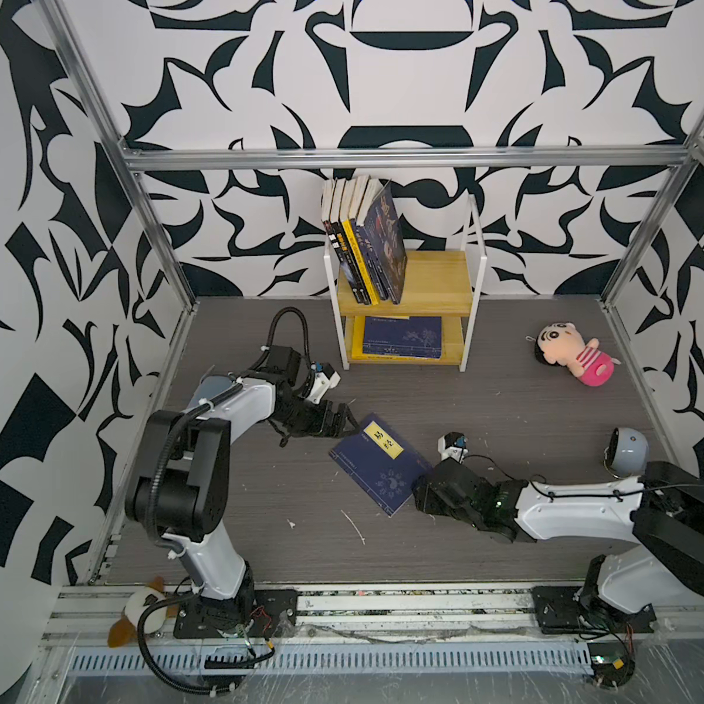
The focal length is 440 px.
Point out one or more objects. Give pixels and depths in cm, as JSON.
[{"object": "black deer antler book", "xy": [353, 266], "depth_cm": 85.9}, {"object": "black book standing on shelf", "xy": [330, 227], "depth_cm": 79.8}]
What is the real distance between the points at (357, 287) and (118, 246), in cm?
53.6
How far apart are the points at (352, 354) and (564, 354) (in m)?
0.498
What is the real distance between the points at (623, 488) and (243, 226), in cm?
98.4
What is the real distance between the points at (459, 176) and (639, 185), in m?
0.415
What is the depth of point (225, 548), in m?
0.611
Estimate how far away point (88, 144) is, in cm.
88.7
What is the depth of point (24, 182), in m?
0.712
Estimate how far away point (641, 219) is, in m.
1.099
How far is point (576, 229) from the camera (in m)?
1.131
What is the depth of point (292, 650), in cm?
71.7
